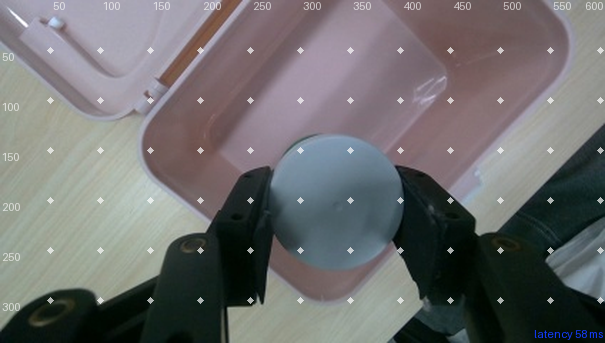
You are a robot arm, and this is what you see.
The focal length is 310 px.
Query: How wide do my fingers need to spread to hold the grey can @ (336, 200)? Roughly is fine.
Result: 37 mm.
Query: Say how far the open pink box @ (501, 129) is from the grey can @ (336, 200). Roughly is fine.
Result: 152 mm.
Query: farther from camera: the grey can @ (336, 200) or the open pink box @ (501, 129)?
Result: The open pink box.
